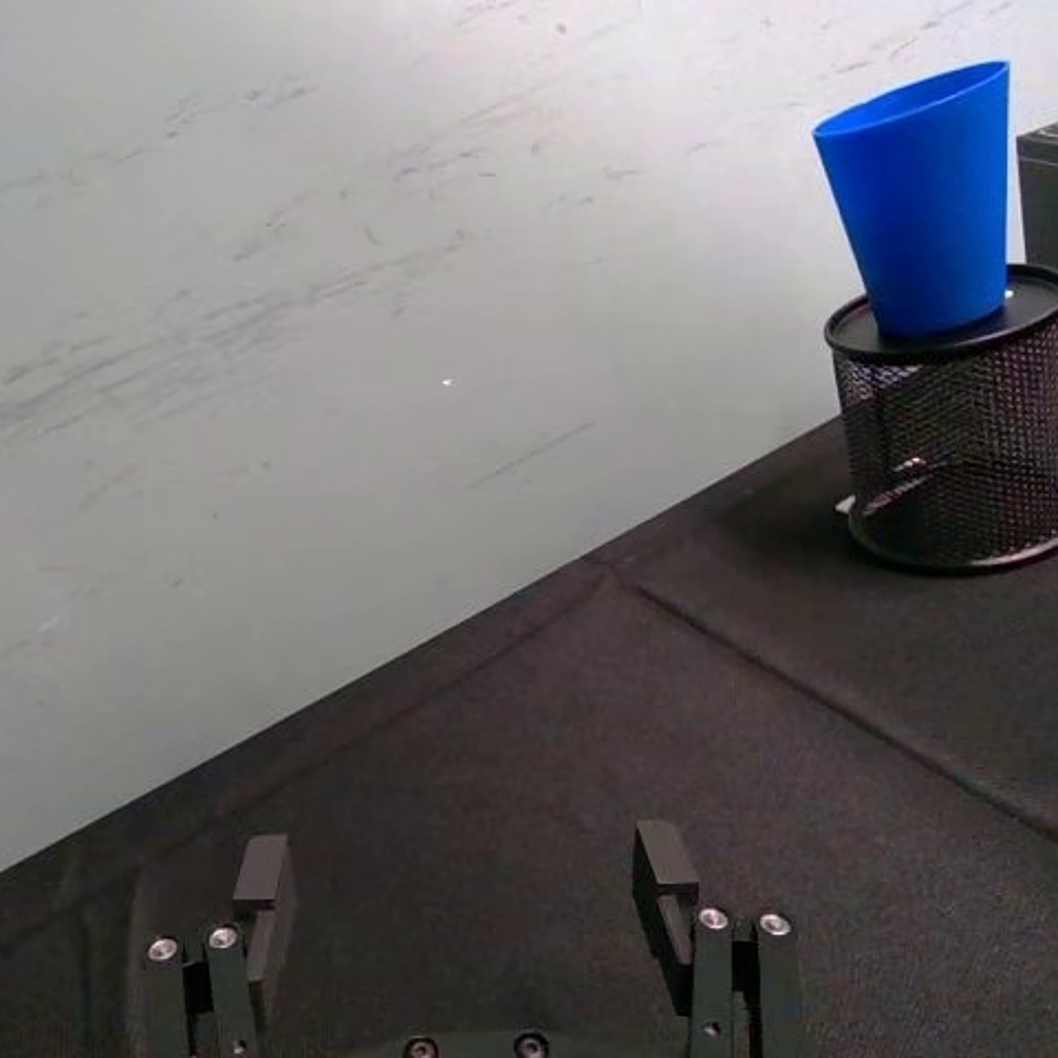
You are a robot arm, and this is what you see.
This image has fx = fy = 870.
<question>Length of the blue cup (longest side)? Reply in plain English.</question>
<answer>9.6 cm, roughly.</answer>
<question>What depth does the camera see the blue cup at? Reply in plain English.</question>
<answer>Somewhere near 29.8 cm.</answer>
